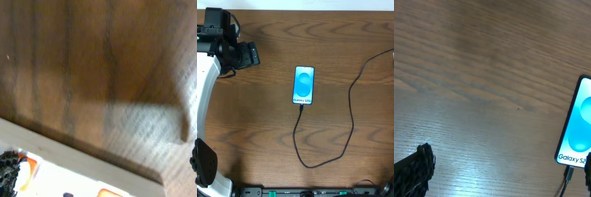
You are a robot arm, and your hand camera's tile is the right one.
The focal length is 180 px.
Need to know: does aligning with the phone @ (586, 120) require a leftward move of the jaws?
No.
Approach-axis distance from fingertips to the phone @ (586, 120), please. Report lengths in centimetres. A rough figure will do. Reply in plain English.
Around 19 cm forward.
